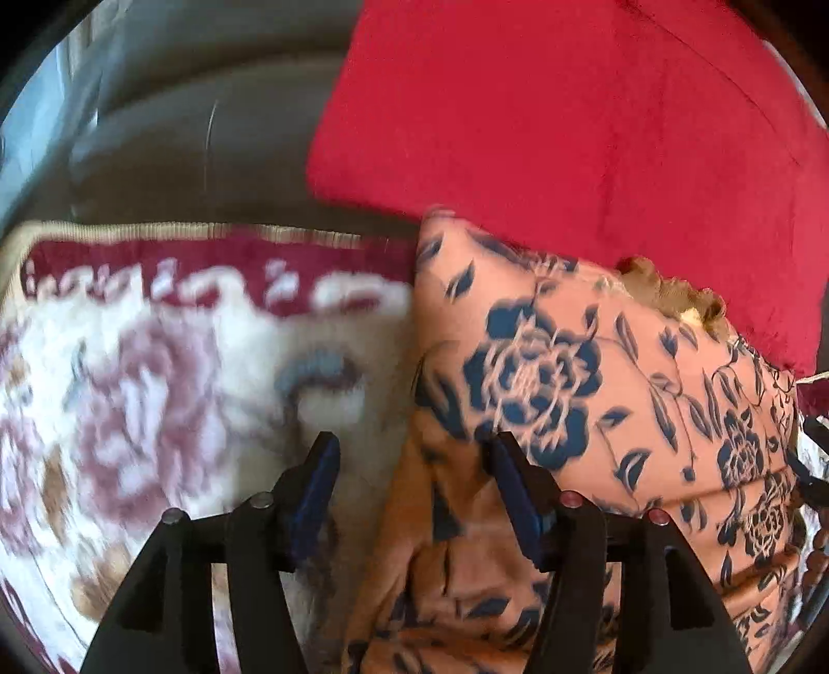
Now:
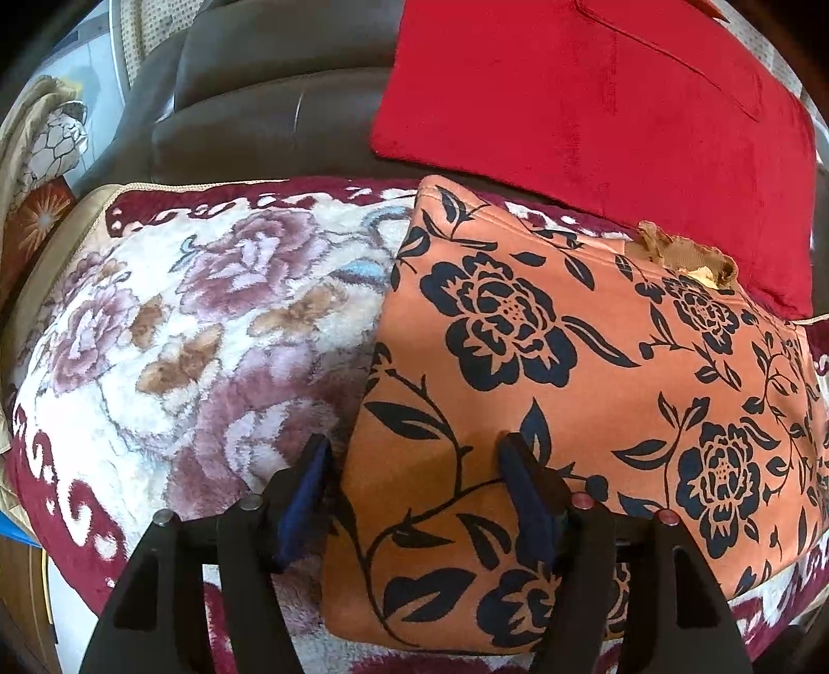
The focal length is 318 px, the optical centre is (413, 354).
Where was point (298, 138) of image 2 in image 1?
[211, 172]
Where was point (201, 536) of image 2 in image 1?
on the gripper
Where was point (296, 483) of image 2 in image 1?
on the gripper
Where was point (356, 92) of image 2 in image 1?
[289, 101]
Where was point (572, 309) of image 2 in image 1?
hidden
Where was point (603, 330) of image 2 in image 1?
hidden
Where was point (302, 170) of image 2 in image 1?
[217, 220]
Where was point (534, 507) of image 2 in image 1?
on the gripper
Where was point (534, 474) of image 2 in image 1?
on the gripper
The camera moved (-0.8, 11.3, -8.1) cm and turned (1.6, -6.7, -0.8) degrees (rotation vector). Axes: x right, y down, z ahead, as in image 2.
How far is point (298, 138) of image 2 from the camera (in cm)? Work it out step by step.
In image 1: (211, 172)
Lens distortion: too large to triangulate
Depth ~ 31.1 cm
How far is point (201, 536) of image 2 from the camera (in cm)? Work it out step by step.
In image 1: it moves with the camera, so can't triangulate
Depth ~ 6.2 cm
